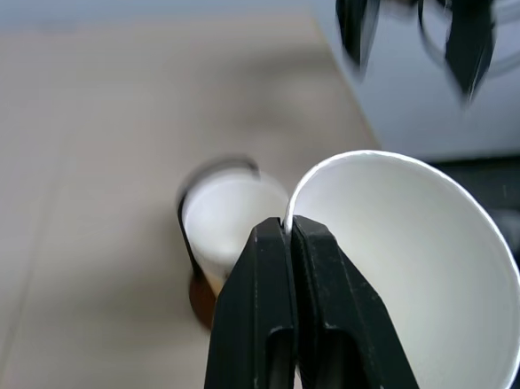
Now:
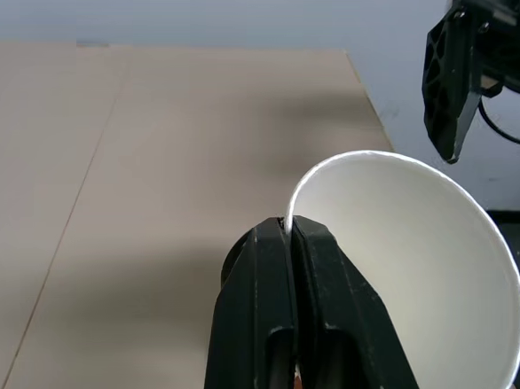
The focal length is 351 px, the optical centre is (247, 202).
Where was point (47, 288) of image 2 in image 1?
[42, 263]
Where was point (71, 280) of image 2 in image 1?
[63, 254]
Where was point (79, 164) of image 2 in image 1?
[60, 150]
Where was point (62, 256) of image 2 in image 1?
[53, 234]
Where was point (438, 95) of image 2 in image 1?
moved
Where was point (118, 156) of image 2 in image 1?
[96, 139]
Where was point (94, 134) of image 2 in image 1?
[71, 120]
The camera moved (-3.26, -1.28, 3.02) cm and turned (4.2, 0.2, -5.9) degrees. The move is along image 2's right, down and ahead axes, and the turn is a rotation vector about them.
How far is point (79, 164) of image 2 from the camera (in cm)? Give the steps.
Match in image 1: (60, 150)
Lens distortion: small
Without the rotation = (60, 150) rotated by (-4.2, -0.2, 5.9) degrees = (65, 157)
Shift in x = 65 - 79 = -14 px
Pixels from centre = 65 - 247 = -182 px
Depth = (focal length · move right - pixels from centre · move ahead) / shift = (351 · (-3.26) - (-182) · 3.02) / (-14) = (-1144.26 - (-549.64)) / (-14) = -594.62 / (-14) = 42.5 cm
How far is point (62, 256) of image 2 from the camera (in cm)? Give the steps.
Match in image 1: (53, 234)
Lens distortion: small
Without the rotation = (53, 234) rotated by (-4.2, -0.2, 5.9) degrees = (46, 240)
Shift in x = 46 - 62 = -16 px
Pixels from centre = 46 - 247 = -201 px
Depth = (focal length · move right - pixels from centre · move ahead) / shift = (351 · (-3.26) - (-201) · 3.02) / (-16) = (-1144.26 - (-607.02)) / (-16) = -537.24 / (-16) = 33.6 cm
